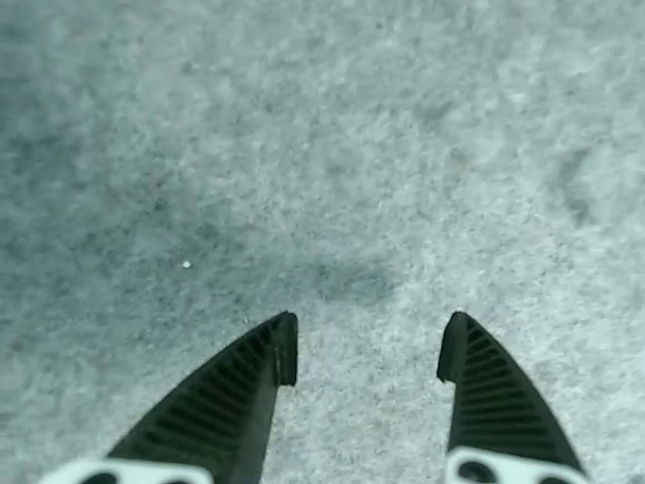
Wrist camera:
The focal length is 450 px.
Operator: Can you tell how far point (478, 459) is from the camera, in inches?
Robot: 2.9
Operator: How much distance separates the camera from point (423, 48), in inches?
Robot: 5.0
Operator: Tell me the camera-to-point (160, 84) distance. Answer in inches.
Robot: 4.7
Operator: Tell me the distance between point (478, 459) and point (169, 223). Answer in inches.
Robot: 3.8
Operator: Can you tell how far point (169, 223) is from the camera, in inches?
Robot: 5.0
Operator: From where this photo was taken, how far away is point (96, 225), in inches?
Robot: 5.0
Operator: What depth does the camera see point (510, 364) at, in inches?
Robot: 3.9
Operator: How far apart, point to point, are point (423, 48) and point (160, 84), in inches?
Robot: 2.8
